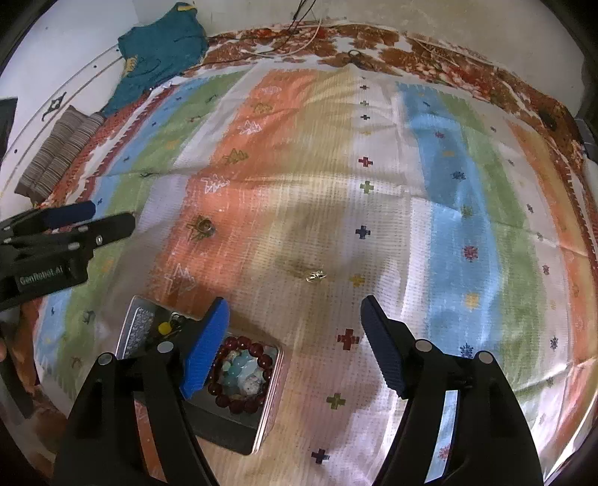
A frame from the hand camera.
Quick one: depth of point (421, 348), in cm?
7.2 centimeters
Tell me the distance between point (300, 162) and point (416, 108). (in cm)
29.0 centimeters
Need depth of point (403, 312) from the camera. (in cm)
20.2 centimeters
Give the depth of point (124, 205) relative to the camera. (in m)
0.291 meters
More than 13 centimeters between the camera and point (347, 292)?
yes
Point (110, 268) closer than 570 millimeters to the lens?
yes
